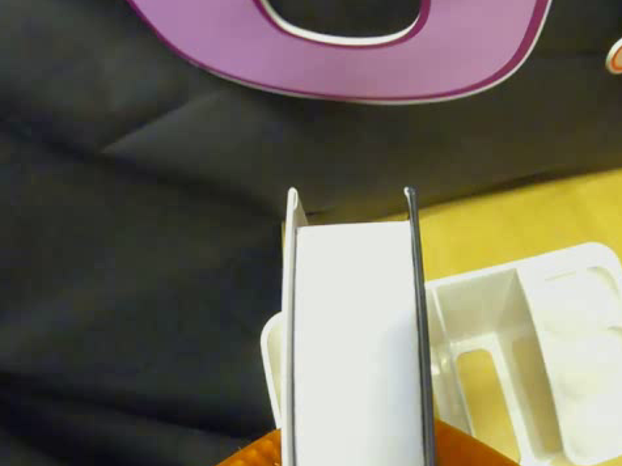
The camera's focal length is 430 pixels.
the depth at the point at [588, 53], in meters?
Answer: 0.289
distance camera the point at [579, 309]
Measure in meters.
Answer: 0.302
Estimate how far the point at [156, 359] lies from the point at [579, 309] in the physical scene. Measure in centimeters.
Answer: 54.1
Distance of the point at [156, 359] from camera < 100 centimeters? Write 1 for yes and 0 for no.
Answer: 1
